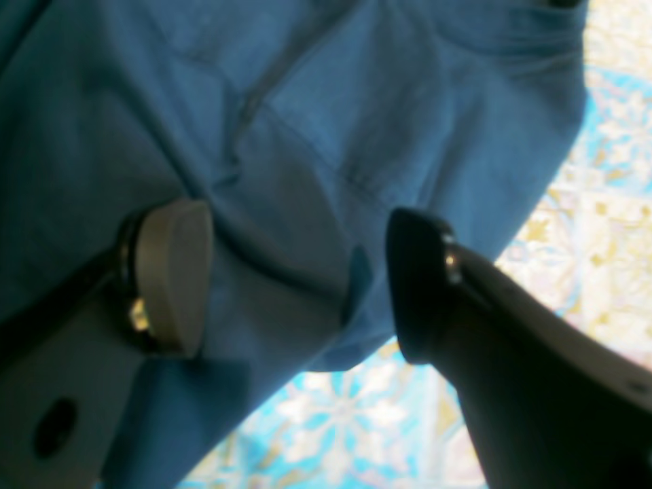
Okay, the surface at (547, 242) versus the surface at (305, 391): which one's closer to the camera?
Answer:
surface at (305, 391)
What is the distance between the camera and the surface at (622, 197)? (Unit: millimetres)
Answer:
246
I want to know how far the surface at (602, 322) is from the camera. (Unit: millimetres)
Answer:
229
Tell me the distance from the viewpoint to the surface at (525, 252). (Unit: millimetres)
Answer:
222
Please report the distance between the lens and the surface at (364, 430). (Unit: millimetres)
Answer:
185
